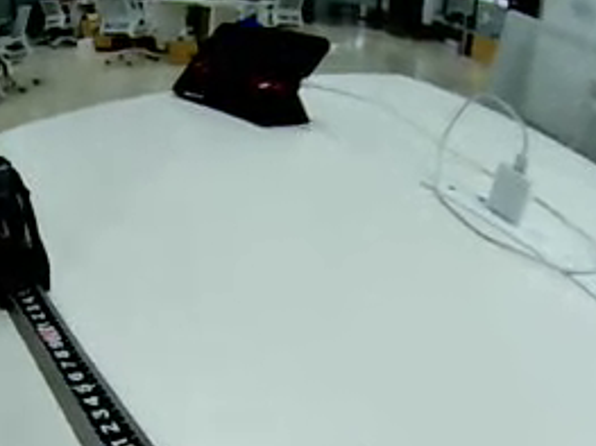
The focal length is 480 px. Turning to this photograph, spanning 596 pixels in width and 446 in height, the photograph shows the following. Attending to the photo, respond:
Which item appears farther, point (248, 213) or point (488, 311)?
point (248, 213)

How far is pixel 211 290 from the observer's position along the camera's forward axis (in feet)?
0.968

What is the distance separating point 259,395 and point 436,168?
1.332ft

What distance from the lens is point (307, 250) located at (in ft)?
1.156

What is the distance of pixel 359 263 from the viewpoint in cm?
34.8

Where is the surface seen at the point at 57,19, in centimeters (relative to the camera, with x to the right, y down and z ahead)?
(-234.5, -241.0, 448.3)

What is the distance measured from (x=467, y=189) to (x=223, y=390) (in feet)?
1.300

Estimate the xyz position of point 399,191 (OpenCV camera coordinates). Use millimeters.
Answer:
(102, -35, 477)

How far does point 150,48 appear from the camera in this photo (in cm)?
406.4

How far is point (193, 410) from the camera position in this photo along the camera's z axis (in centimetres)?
21.3

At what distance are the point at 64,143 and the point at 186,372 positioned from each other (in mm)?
370

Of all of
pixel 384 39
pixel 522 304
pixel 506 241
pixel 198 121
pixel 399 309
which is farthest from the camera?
pixel 384 39

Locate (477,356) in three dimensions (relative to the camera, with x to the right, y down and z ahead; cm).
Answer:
(11.8, 7.6, 28.6)

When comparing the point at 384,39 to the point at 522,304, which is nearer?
the point at 522,304

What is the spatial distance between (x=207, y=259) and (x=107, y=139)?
26.3cm

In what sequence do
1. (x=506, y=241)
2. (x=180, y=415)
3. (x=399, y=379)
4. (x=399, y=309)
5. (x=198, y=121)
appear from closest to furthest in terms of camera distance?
(x=180, y=415) < (x=399, y=379) < (x=399, y=309) < (x=506, y=241) < (x=198, y=121)

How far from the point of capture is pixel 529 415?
9.88 inches

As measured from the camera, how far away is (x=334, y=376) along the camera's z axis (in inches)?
9.80

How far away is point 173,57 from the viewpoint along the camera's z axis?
4.022m

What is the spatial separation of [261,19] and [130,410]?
189.24 inches

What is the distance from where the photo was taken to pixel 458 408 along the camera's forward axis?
24.6 cm

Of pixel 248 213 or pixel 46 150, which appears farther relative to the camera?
pixel 46 150

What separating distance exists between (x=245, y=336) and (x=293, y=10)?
16.618 feet
